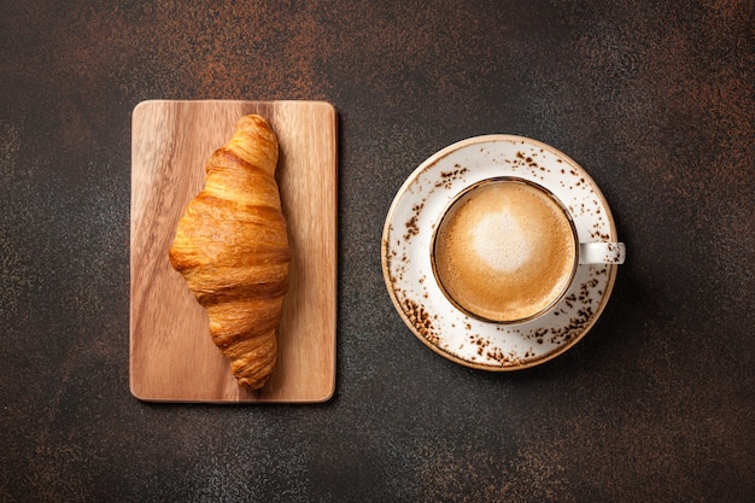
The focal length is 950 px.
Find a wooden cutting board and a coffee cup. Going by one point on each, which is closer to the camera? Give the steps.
Wooden cutting board: at (167, 293), depth ≈ 65.0 cm
Coffee cup: at (510, 251), depth ≈ 56.2 cm
Compare the depths: 56.2 < 65.0
Answer: coffee cup
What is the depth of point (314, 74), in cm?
65.9
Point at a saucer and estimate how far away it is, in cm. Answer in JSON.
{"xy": [422, 280], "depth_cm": 61.5}
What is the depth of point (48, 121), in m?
0.668
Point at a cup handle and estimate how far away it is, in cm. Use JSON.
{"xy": [602, 253], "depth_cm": 56.8}
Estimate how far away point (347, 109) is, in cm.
65.7
